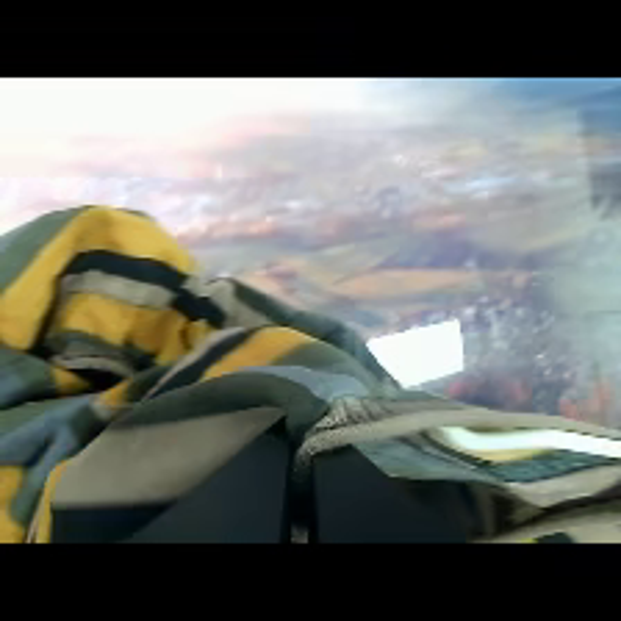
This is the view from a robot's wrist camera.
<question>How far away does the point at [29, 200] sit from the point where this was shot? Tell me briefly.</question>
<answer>Approximately 42.8 centimeters.</answer>
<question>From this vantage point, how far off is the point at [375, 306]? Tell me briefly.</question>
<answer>Maybe 54.2 centimeters.</answer>
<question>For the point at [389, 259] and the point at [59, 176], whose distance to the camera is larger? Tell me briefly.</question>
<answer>Probably the point at [389, 259].</answer>
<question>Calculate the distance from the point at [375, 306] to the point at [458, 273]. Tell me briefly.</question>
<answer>Close to 9.2 centimeters.</answer>
